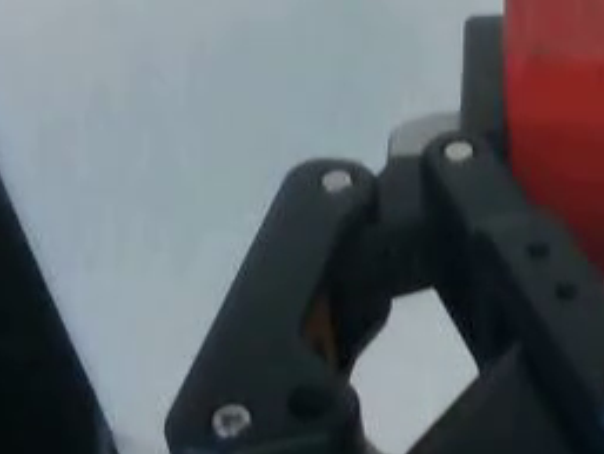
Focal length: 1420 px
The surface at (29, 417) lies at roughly 1.50 m from the camera.
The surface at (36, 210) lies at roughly 0.57 m from the camera.
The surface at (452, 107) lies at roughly 0.50 m from the camera.
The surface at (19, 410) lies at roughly 1.51 m from the camera.
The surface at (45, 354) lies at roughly 1.55 m from the camera.
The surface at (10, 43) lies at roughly 0.52 m from the camera.
